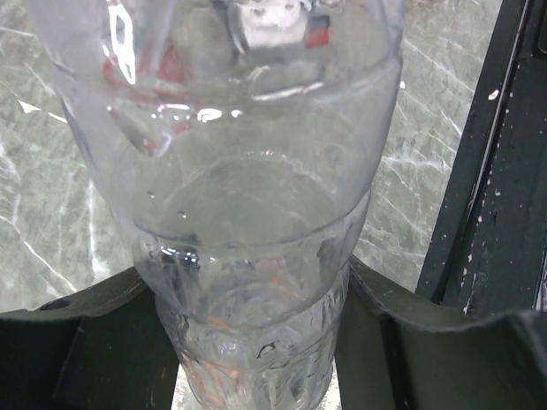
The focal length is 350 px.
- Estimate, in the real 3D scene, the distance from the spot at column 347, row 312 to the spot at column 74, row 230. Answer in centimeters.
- 29.5 cm.
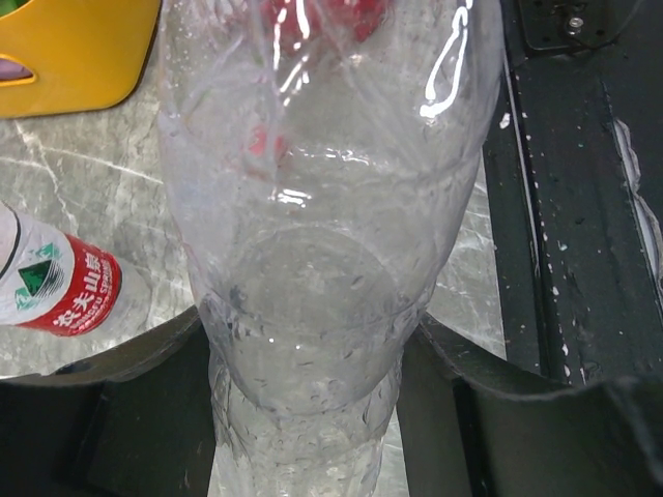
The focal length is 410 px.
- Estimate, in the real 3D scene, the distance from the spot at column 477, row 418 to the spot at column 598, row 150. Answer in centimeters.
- 30.7 cm.
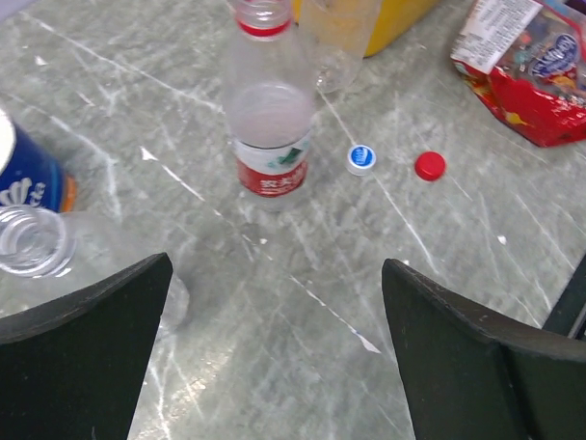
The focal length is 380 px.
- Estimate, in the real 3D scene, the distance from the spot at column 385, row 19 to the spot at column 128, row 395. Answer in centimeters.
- 42.6 cm.
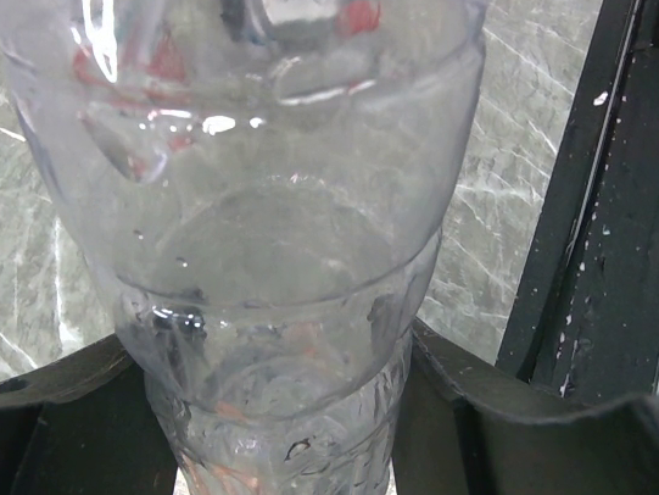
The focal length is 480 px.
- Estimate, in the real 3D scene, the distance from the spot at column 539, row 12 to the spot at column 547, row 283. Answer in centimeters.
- 22.5 cm.
